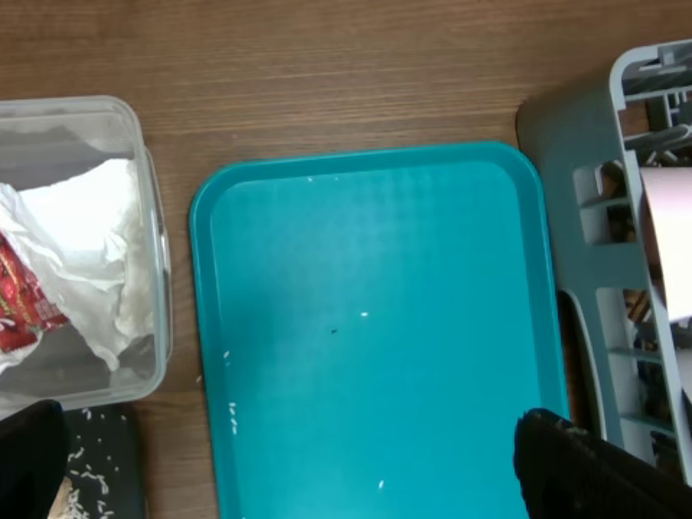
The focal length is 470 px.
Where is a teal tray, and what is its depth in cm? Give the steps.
Pixel: (379, 317)
Edge pixels: (202, 356), (557, 325)
Size in pixels = √((557 − 202)² + (356 − 325)²) = 356 px
Actual size ≈ 30.5 cm
Depth = focal length × actual size / size in pixels = 470 × 30.5 / 356 = 40.3 cm
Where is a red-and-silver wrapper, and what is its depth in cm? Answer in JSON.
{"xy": [2, 281], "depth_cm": 32.7}
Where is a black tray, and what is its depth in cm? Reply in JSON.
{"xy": [105, 462], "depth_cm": 36.4}
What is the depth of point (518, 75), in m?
0.424
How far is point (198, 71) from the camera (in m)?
0.391
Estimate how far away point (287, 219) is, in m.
0.393
